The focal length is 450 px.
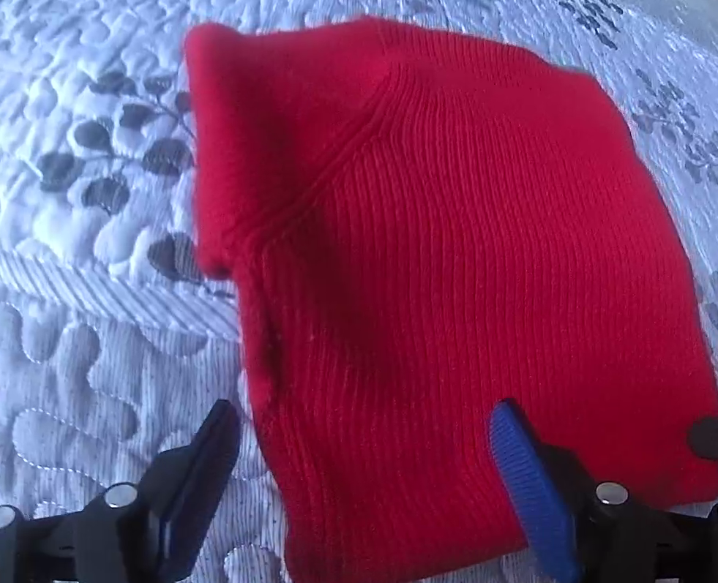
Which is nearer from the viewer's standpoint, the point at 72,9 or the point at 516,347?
the point at 516,347

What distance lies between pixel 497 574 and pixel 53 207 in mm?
227

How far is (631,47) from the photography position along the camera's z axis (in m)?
0.38

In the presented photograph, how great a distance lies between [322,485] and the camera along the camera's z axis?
0.411ft

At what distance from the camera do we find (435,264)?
0.16m

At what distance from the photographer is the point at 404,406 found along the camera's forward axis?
14.0 cm

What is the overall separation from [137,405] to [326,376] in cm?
6.5

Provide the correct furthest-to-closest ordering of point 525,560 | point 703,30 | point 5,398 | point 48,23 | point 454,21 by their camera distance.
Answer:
point 703,30
point 454,21
point 48,23
point 525,560
point 5,398

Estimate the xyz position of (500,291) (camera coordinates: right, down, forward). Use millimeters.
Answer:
(53, 0, 164)

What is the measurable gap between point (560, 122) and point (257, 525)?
0.782 feet

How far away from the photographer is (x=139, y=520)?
66 millimetres

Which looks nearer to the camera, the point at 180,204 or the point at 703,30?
the point at 180,204

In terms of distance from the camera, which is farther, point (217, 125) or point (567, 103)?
point (567, 103)

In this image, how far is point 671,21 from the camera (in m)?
0.46

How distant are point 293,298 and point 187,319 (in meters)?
0.04

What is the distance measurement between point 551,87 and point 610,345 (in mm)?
163

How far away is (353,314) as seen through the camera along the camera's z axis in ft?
0.48

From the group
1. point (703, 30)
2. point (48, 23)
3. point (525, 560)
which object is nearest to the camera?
point (525, 560)

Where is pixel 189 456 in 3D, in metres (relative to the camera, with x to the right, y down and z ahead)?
(-0.035, 0.034, 0.083)

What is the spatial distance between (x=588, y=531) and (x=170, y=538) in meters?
0.07

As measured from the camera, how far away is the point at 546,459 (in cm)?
8.6

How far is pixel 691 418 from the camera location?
6.33 inches

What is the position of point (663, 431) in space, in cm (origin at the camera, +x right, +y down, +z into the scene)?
(13.3, 6.2, 15.7)
